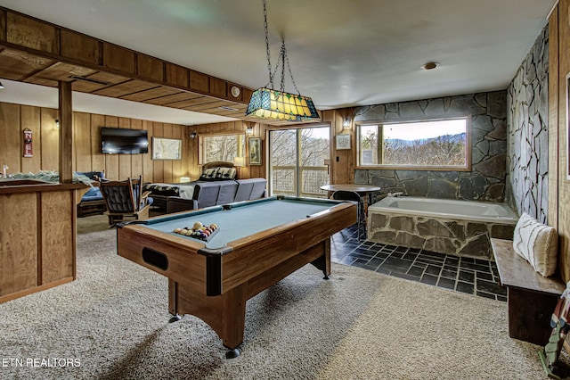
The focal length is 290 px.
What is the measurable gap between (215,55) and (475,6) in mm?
2548

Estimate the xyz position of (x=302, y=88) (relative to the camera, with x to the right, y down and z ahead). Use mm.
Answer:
(293, -1707, 4844)

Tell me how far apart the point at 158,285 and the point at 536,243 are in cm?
327

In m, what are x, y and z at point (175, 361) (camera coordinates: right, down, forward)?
(-0.68, 1.06, 1.77)

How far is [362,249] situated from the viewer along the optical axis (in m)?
4.07

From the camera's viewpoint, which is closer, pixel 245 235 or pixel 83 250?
pixel 245 235

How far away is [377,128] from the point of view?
6.21m

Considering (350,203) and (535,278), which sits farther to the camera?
(350,203)

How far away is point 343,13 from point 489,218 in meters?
3.10

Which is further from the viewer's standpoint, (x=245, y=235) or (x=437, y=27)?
(x=437, y=27)

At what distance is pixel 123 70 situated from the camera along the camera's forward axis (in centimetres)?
308

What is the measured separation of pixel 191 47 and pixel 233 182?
10.6 ft

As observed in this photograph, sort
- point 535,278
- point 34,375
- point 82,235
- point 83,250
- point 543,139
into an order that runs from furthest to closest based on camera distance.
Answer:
point 82,235 → point 83,250 → point 543,139 → point 535,278 → point 34,375

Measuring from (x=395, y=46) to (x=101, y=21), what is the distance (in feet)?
9.31

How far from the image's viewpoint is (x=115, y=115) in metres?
7.84

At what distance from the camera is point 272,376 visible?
1.64 m

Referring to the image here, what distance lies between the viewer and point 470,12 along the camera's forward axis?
2.39 metres

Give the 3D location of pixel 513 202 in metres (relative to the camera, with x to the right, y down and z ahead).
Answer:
(3.42, 0.19, 4.29)

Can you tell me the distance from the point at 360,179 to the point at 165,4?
5054 millimetres

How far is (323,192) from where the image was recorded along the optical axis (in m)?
7.45

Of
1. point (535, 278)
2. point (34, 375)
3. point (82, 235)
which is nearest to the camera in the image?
point (34, 375)

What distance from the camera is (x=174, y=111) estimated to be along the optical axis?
6914 millimetres

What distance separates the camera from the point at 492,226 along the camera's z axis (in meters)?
3.64
